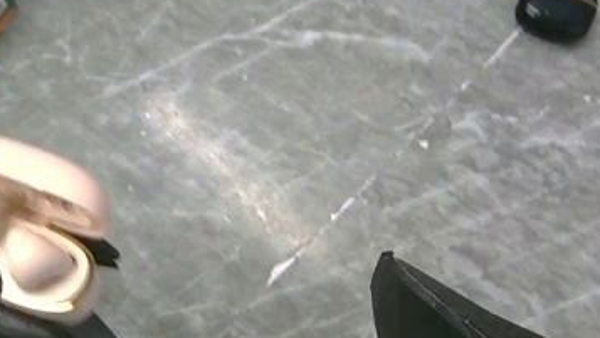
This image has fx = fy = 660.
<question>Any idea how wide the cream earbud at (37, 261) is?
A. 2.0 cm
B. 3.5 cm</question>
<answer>A. 2.0 cm</answer>
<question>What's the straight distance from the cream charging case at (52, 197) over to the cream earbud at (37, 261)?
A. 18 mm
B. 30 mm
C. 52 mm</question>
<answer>A. 18 mm</answer>
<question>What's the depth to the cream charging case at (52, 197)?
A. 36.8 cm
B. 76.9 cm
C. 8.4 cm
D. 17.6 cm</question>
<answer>D. 17.6 cm</answer>
